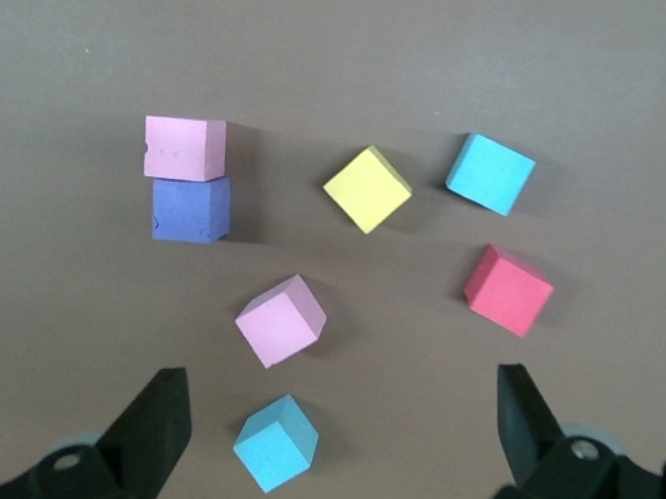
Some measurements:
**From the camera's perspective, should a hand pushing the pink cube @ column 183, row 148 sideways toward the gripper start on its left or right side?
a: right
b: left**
b: left

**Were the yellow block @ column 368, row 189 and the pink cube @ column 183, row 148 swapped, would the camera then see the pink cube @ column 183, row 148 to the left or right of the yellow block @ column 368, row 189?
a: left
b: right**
b: right

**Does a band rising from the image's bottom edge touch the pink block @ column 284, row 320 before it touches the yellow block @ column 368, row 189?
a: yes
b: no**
a: yes

